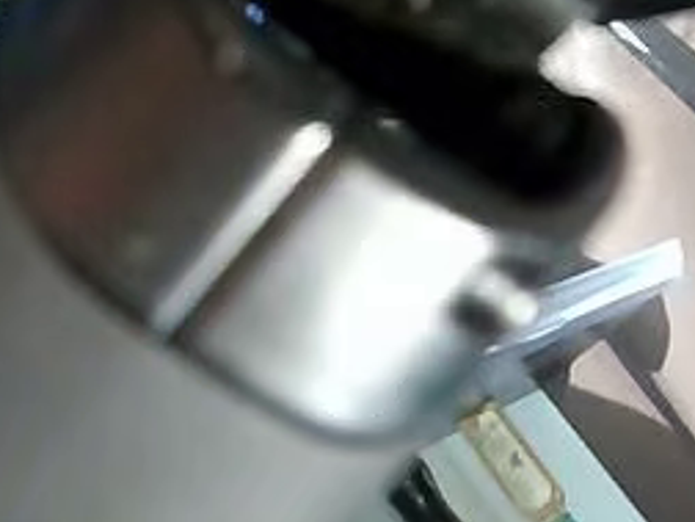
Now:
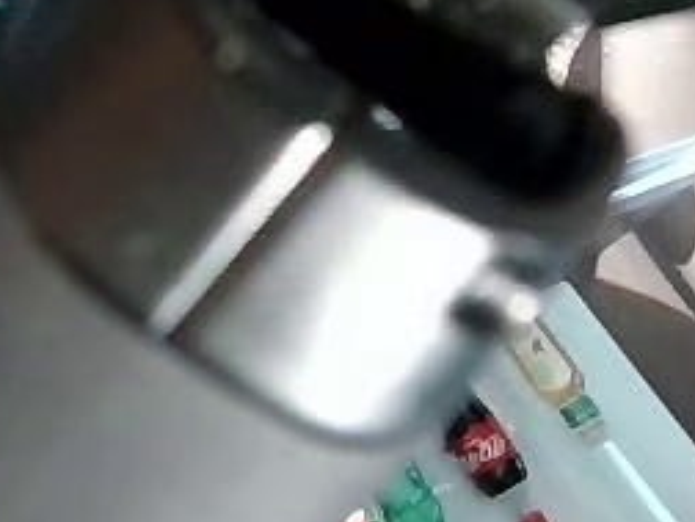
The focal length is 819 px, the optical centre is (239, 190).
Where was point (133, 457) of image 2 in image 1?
moved
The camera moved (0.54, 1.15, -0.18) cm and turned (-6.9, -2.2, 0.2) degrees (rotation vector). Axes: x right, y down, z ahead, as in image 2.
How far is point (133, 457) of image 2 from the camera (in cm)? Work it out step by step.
Same point in image 1: it moved, so can't triangulate
Depth by eye ≈ 4.8 cm
